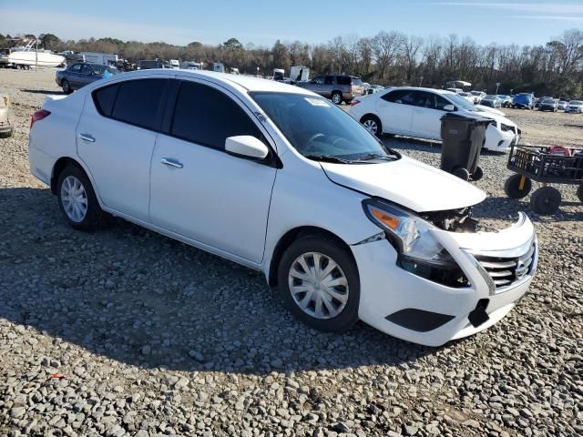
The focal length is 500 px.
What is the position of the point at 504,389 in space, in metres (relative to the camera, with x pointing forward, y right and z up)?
(3.26, 1.40, -1.12)

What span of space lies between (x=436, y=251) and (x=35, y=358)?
2.64 m

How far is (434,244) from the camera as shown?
3.22 metres

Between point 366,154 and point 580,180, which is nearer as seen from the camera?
point 366,154

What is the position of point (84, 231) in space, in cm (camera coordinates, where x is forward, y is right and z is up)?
(530, -222, -14)

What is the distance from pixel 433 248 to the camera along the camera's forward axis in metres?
3.22

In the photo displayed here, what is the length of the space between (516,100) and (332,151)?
212 feet

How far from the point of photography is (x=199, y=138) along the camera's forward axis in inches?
167

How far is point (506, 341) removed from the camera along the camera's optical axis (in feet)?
12.6

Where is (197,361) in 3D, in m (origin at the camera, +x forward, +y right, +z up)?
(3.25, -0.62, -0.94)

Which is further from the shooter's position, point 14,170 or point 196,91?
point 14,170

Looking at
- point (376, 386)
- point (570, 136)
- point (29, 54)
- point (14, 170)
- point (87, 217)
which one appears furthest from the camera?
point (29, 54)

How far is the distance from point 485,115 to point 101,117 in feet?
37.6

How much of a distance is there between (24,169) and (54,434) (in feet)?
21.5

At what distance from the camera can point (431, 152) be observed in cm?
1348

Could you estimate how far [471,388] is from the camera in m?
3.24

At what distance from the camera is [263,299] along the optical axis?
164 inches

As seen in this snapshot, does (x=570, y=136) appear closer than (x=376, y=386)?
No

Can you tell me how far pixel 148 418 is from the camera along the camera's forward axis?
2693mm

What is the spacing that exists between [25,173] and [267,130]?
5.54 meters

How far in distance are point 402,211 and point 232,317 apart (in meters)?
1.54

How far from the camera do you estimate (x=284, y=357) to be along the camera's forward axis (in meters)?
3.38

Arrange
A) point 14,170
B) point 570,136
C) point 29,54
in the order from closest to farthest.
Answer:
1. point 14,170
2. point 570,136
3. point 29,54
